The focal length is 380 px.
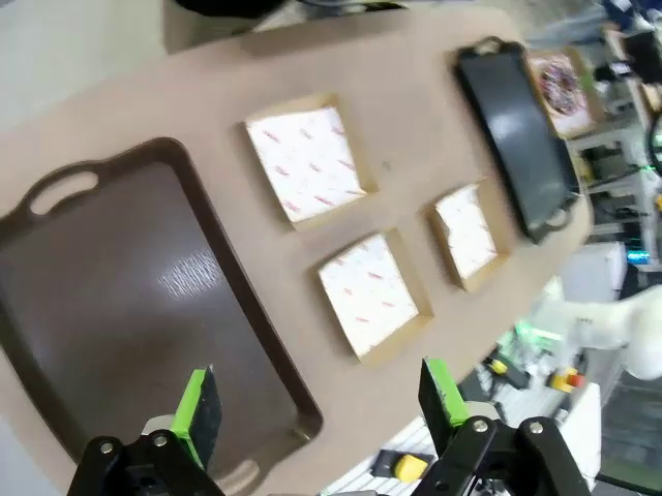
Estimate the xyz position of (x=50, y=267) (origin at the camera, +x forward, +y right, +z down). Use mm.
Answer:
(319, -297, 15)

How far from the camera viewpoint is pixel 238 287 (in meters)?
0.399

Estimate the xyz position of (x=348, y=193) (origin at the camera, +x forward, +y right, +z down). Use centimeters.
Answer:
(48.1, 2.3, -7.7)

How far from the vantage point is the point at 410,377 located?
51.7 cm

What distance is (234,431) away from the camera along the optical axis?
401mm

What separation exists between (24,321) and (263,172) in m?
0.330

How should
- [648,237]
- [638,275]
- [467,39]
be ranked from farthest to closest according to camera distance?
[638,275] → [648,237] → [467,39]

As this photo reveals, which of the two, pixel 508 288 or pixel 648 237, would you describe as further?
pixel 648 237

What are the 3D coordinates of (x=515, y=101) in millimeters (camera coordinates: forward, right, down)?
(662, 382, -311)

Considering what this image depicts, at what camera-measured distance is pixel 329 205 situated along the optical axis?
468mm

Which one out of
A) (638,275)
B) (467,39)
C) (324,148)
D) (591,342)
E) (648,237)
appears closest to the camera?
(324,148)

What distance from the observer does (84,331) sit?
1.093 ft

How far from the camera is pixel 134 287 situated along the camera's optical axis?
0.360m

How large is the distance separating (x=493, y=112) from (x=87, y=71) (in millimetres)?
1280

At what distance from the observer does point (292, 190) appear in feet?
1.465

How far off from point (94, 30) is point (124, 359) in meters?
1.315

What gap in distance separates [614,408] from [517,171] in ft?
10.626

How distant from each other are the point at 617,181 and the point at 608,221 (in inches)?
11.24

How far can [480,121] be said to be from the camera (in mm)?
610

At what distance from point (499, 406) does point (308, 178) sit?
0.748m

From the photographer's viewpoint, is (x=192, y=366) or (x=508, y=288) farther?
(x=508, y=288)

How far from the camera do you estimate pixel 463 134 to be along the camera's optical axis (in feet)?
1.929

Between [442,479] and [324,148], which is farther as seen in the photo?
[324,148]
